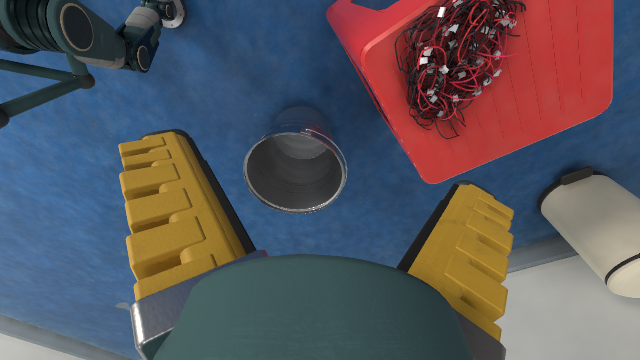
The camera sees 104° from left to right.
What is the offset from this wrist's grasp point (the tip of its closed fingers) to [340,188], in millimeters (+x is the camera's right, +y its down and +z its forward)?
(58, 23, 609)

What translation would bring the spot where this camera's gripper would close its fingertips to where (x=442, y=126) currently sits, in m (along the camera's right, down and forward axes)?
(0.184, -0.082, 0.264)

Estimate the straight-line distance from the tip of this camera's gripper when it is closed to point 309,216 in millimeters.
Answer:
1053

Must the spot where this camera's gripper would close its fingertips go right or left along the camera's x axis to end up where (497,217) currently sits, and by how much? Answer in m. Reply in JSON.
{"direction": "right", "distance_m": 0.065}

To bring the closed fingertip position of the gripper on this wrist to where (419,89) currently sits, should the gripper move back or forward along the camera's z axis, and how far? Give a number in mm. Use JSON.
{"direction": "forward", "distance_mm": 191}

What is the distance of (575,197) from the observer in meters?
0.912

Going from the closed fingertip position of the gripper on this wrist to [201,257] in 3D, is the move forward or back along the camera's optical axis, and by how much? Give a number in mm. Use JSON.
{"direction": "back", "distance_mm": 59}

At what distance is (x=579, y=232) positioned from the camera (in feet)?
2.861

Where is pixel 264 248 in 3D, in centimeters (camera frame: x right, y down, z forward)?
(-28.8, 35.6, 131.5)

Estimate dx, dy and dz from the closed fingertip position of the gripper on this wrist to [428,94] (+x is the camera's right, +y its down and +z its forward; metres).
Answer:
(0.137, -0.110, 0.204)

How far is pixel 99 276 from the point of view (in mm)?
1539

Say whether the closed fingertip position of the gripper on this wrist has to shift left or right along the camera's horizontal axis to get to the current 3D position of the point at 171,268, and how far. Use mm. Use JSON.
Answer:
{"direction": "left", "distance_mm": 34}

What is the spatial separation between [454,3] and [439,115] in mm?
142

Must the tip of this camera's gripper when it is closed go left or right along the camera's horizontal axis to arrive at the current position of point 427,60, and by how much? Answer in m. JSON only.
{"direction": "right", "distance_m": 0.123}

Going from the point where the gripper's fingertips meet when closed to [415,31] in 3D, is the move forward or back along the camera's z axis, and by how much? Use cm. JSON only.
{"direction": "forward", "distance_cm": 15.1}

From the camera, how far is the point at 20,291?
168.9 centimetres

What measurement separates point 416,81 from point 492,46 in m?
0.104

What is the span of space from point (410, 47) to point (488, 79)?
11.7 cm

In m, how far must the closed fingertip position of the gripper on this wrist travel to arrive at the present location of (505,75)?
0.356

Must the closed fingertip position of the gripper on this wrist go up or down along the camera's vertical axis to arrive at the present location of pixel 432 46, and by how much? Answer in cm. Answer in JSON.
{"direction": "up", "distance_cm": 14.3}
